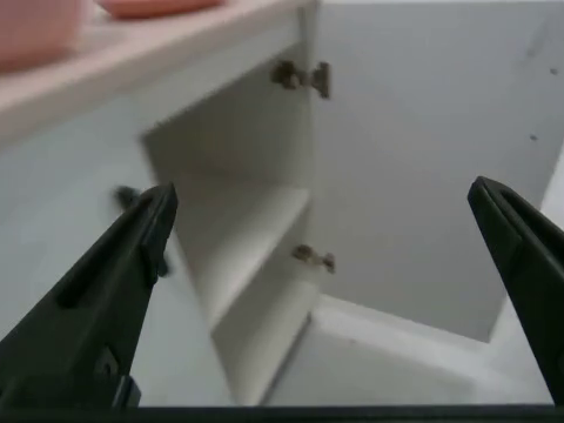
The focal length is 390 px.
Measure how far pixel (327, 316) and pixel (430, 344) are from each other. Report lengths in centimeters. ~26.2 centimeters
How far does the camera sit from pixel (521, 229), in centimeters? ~10.3 centimeters
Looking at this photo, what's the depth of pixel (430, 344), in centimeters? ~91.3 centimeters
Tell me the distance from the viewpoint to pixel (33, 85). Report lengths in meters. ~0.293 meters
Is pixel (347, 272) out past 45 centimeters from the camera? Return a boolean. true
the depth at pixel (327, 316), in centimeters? ~100.0 centimeters
